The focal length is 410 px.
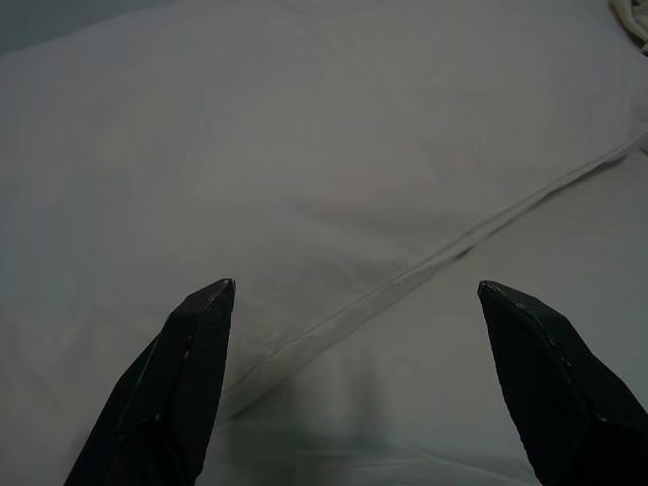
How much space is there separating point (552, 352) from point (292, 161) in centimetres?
22.9

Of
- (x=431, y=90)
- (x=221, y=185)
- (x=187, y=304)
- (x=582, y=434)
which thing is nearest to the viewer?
(x=582, y=434)

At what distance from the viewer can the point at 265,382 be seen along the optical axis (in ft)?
0.913

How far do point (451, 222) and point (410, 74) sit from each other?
0.425 ft

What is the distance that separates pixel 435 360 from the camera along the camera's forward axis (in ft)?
1.053

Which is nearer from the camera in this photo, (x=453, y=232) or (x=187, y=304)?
(x=187, y=304)

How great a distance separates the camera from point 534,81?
0.359 meters

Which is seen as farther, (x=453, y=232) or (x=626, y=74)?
(x=626, y=74)

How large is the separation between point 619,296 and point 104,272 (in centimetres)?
40.8

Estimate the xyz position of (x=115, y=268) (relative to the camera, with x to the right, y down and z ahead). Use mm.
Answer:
(-122, 17, 239)

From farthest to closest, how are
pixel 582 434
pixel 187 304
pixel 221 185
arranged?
pixel 221 185
pixel 187 304
pixel 582 434

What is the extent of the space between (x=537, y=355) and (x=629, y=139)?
38.7 centimetres

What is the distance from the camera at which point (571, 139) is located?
1.146ft

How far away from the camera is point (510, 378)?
9.2 centimetres

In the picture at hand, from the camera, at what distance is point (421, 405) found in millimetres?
304

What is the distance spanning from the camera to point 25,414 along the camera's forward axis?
0.215 metres

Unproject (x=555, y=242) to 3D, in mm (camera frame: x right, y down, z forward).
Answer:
(219, 3, 388)

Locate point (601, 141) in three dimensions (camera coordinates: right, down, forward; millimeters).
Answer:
(243, -86, 359)

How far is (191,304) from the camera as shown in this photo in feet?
0.298

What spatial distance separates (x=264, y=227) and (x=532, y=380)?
199 mm

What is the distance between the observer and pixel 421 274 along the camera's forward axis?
31.0cm

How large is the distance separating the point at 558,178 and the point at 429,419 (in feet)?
0.729

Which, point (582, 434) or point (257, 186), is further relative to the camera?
point (257, 186)
